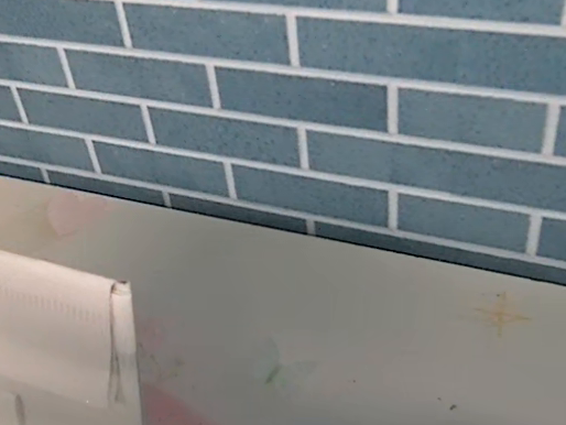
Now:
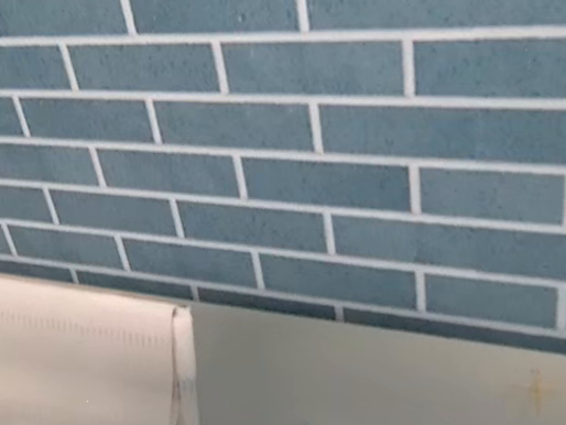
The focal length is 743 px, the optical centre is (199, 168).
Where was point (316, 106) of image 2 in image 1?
[294, 18]
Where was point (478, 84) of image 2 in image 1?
[465, 4]
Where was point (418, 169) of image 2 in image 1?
[398, 88]
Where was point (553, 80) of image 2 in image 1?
[544, 5]
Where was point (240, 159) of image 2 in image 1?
[213, 68]
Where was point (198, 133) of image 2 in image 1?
[170, 39]
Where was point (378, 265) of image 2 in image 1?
[351, 182]
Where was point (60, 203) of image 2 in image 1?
[28, 102]
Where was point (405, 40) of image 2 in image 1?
out of view
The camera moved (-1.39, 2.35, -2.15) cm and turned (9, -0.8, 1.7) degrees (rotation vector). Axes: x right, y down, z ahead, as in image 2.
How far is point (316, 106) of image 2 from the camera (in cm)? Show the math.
Same point in image 1: (294, 18)
Lens distortion: small, but non-square pixels can throw off triangulation
Estimated depth: about 50.4 cm
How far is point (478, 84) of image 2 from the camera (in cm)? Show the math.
Same point in image 1: (465, 4)
Lens distortion: small, but non-square pixels can throw off triangulation
Estimated depth: about 45.6 cm
